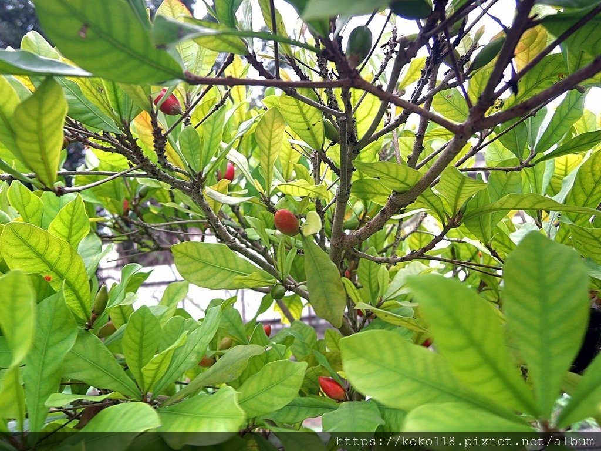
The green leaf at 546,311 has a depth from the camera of 228 mm.
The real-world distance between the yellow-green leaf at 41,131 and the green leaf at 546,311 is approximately 238 mm.
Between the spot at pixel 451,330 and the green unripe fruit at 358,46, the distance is 173 mm.
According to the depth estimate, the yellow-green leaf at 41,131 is 260 mm from the camera.
